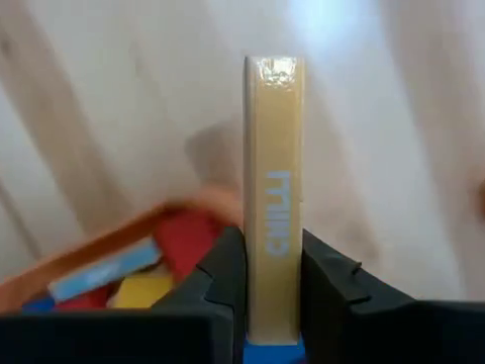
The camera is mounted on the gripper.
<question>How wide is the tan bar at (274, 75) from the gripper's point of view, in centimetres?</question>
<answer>My estimate is 1.4 centimetres.</answer>
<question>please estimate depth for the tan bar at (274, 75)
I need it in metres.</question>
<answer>The depth is 0.078 metres.</answer>
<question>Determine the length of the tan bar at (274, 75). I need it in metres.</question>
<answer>It's 0.070 metres long.</answer>
